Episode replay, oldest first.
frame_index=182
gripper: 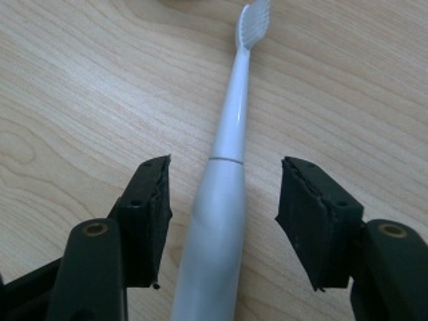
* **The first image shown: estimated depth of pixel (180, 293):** 4.4 inches
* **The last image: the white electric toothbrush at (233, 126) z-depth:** 5.1 inches
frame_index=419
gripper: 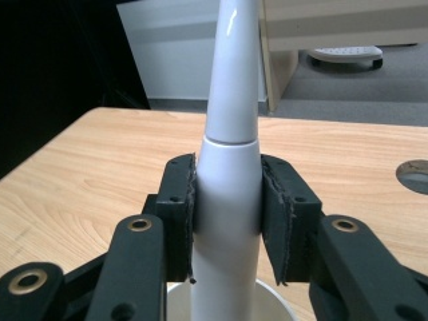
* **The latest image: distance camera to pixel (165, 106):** 65.9 inches
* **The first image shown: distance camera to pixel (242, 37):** 5.5 inches
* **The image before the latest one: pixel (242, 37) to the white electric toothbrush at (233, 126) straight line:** 1.8 inches
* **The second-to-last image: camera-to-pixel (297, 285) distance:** 5.2 inches
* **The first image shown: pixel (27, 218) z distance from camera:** 5.3 inches
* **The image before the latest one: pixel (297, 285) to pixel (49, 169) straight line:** 5.1 inches
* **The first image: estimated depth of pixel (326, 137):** 5.8 inches
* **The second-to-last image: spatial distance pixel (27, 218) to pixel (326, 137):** 6.0 inches
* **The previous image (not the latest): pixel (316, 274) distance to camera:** 3.0 inches
